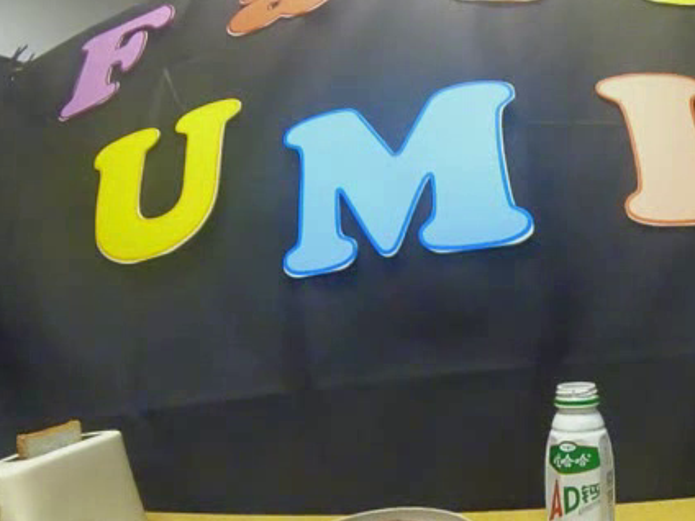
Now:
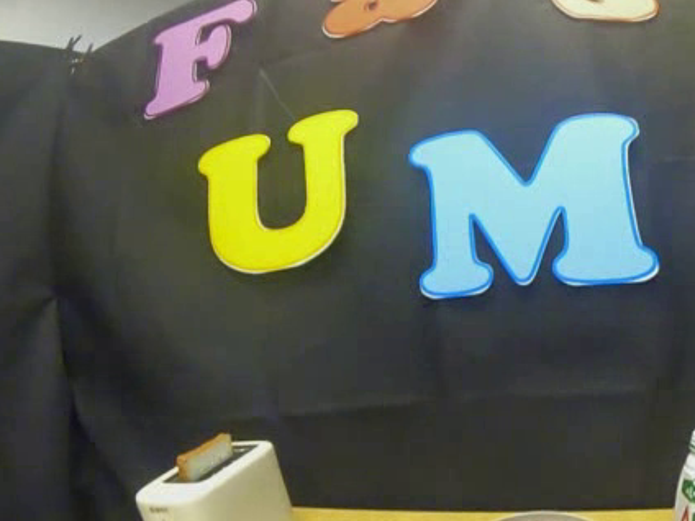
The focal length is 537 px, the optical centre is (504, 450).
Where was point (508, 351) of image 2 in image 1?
[375, 330]
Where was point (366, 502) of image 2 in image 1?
[226, 505]
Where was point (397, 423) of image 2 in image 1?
[257, 416]
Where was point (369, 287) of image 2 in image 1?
[237, 271]
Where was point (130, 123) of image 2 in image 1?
[46, 125]
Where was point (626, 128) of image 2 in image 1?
[501, 93]
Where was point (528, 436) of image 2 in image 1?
[395, 426]
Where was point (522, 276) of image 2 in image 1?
[387, 247]
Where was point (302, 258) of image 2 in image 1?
[173, 244]
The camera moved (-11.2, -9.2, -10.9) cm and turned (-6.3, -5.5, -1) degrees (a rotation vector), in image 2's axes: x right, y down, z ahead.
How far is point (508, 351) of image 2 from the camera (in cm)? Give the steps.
Match in image 1: (375, 330)
Lens distortion: too large to triangulate
Estimated depth ≈ 77.4 cm
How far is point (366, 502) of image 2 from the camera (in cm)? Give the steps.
Match in image 1: (226, 505)
Lens distortion: too large to triangulate
Estimated depth ≈ 88.6 cm
